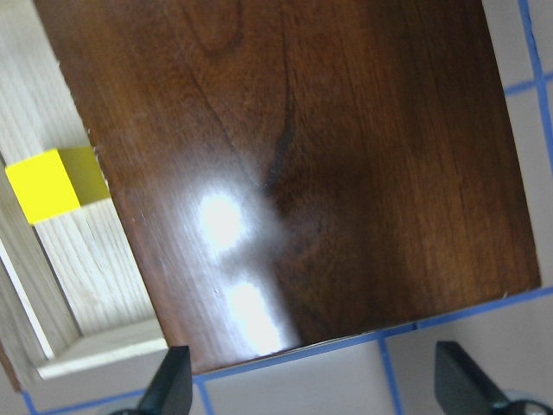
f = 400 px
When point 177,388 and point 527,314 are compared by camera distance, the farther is point 527,314.
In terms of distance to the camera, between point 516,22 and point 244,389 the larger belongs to point 244,389.
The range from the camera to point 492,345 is 19.9 in.
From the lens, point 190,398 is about 5.7 in away.
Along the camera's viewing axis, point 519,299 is 19.5 in out.
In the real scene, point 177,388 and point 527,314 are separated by 20.1 in, point to point.
